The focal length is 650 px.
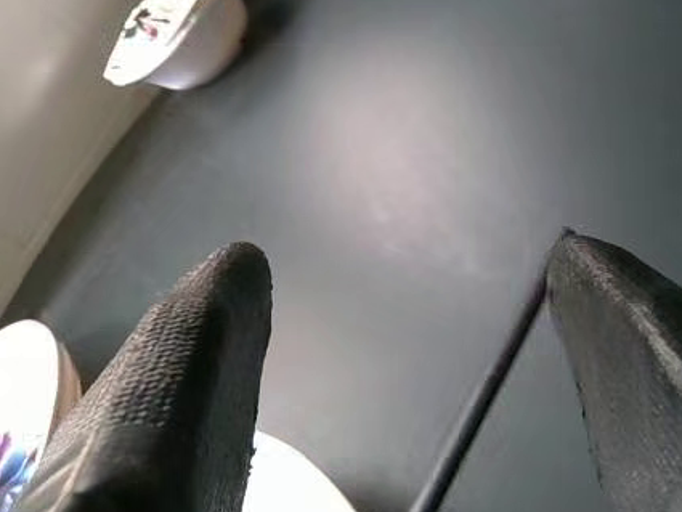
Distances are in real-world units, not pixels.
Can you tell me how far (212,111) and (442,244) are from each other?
0.306 m

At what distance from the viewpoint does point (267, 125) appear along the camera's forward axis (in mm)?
415

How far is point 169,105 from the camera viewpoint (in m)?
0.576

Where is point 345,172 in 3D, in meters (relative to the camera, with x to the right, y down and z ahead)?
(0.002, -0.041, 0.320)

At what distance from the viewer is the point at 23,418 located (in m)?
0.393

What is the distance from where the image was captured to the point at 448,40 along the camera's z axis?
0.325 m

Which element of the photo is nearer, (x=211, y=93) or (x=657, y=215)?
(x=657, y=215)

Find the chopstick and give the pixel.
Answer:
[461, 453]

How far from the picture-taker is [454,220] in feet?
0.817

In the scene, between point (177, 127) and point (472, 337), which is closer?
point (472, 337)

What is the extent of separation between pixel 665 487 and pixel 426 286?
17.2 cm

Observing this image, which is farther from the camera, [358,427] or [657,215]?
[358,427]

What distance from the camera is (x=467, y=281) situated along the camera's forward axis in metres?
0.228

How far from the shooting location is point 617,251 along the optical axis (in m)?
0.091

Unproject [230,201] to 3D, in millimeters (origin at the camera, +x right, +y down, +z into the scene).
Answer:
(-67, -33, 390)

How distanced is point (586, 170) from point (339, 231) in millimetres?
116

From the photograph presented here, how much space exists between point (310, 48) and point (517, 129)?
0.744 feet

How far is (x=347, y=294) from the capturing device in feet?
0.878
